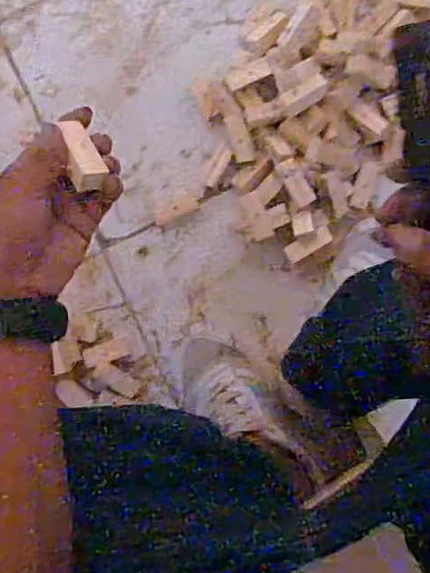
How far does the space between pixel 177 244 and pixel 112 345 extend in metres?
0.138

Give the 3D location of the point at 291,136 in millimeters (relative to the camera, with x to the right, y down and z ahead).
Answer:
(82, -165, 625)

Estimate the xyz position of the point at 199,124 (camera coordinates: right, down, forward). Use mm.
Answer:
(-18, -189, 660)

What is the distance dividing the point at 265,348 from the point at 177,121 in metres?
0.277

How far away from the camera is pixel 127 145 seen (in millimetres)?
676

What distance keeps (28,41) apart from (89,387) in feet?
1.344

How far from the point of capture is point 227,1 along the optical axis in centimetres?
65.3

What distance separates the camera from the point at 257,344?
0.654 meters

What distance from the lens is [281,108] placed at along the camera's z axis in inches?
24.54

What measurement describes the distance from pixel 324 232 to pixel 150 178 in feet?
0.694

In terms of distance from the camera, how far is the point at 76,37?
2.177 feet

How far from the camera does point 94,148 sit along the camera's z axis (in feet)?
1.286

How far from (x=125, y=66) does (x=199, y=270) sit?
0.839 ft

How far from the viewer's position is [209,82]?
2.127ft

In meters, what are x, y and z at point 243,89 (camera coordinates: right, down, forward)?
(0.032, -0.220, 0.633)

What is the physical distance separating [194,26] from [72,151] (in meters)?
0.350

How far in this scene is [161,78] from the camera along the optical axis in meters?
0.663

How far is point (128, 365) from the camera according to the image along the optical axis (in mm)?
682
